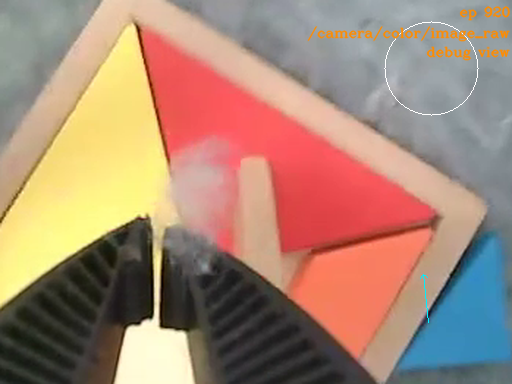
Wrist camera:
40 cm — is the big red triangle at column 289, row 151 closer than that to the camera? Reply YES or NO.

YES

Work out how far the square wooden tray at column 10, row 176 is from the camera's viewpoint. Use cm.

~17.6 cm

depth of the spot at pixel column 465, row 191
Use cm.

~19.3 cm

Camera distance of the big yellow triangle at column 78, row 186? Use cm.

~17.8 cm

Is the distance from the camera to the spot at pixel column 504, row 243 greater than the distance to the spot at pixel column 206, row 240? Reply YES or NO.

YES

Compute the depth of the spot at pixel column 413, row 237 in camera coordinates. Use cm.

~19.1 cm

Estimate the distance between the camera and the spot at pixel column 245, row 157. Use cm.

~18.3 cm

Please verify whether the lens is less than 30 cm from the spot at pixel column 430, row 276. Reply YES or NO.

YES

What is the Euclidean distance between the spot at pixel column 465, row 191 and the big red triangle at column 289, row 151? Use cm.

~5.0 cm

